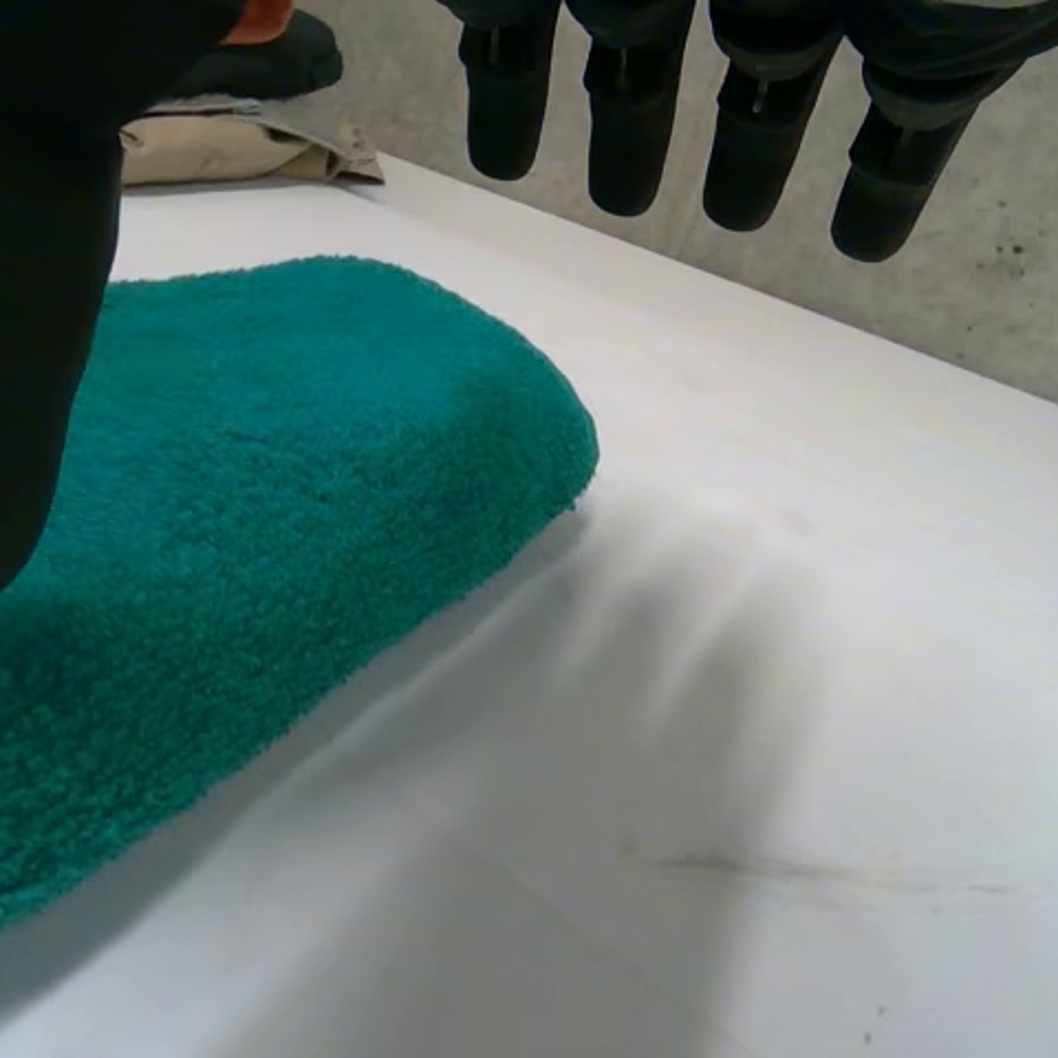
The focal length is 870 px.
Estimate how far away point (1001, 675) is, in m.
0.254
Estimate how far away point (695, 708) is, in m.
0.213
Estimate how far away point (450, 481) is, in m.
0.211
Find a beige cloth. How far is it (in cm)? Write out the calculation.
Pixel: (212, 137)
Edge pixels: (251, 101), (252, 176)
Size in pixels = sqrt((252 - 251)^2 + (176 - 101)^2) = 75 px
Physical size ≈ 4.4 cm
Depth = focal length * physical size / size in pixels = 870 * 4.4 / 75 = 51.0 cm
